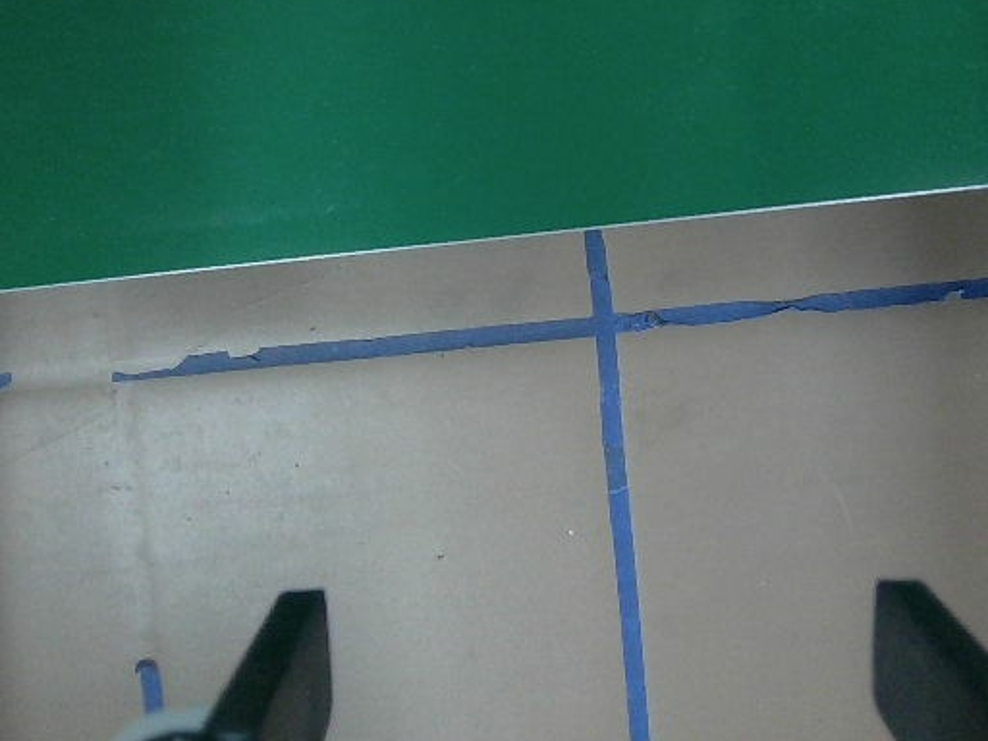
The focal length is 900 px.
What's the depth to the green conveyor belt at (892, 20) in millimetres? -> roughly 380 mm
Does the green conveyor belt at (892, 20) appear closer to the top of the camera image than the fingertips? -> yes
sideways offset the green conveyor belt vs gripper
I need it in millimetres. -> 142 mm to the right
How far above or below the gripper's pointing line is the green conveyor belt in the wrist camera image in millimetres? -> 143 mm up
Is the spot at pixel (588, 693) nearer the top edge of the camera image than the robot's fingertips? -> no
